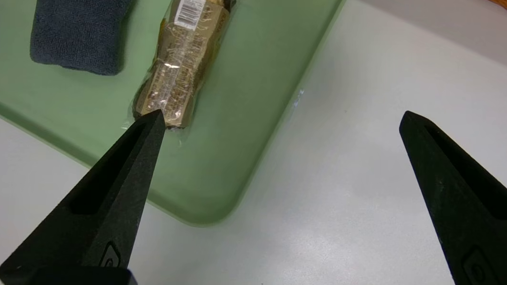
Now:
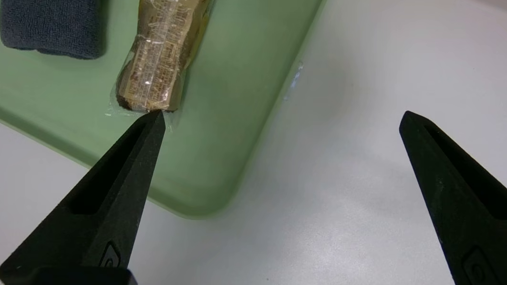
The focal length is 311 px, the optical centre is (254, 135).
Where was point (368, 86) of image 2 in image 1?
[360, 114]
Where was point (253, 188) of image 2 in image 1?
[253, 200]
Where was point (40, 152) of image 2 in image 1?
[56, 158]
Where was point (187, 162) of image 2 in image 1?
[194, 174]
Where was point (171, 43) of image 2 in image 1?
[187, 68]
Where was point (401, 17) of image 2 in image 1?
[392, 54]
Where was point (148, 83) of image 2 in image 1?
[163, 102]
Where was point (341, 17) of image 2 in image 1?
[339, 51]
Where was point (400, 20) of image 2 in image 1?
[391, 56]
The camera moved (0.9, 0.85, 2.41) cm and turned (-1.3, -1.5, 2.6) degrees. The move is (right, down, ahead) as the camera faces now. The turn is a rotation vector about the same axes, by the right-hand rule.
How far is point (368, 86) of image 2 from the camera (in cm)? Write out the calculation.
Match in image 1: (360, 114)
Lens distortion: small
Without the rotation = (360, 114) rotated by (1.3, 1.5, -2.6) degrees = (368, 102)
Disparity in y = 102 − 86 = 16 px
Pixels from centre = 102 − 135 = -33 px
Depth = (focal length × move down − pixels from centre × move ahead) / disparity = (311 × 0.85 − (-33) × 2.41) / 16 = (264.35 − (-79.53)) / 16 = 343.88 / 16 = 21.5 cm
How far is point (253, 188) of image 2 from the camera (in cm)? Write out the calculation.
Match in image 1: (253, 200)
Lens distortion: small
Without the rotation = (253, 200) rotated by (1.3, 1.5, -2.6) degrees = (264, 192)
Disparity in x = 264 − 253 = 11 px
Pixels from centre = 264 − 254 = 10 px
Depth = (focal length × move right − pixels from centre × move ahead) / disparity = (311 × 0.9 − 10 × 2.41) / 11 = (279.9 − 24.1) / 11 = 255.8 / 11 = 23.3 cm
